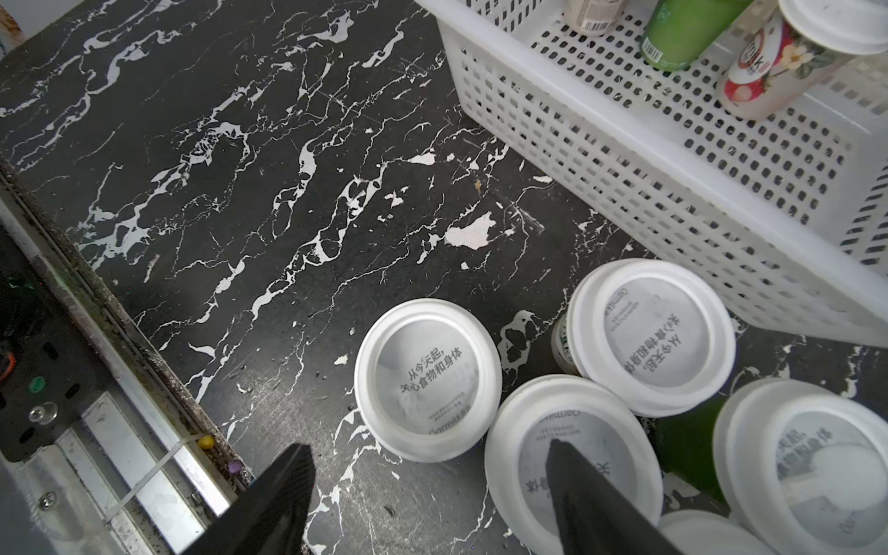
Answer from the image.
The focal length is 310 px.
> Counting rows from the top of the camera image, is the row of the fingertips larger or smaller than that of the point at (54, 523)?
Smaller.
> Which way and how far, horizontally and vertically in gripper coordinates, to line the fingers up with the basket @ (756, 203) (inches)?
Right by 5.4 inches, up by 2.2 inches.
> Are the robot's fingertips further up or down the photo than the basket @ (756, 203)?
Down.
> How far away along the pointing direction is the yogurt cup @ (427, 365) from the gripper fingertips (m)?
About 0.055 meters.
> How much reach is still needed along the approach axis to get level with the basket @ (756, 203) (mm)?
About 69 millimeters.
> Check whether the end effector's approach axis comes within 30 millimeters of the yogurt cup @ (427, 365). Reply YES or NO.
YES.
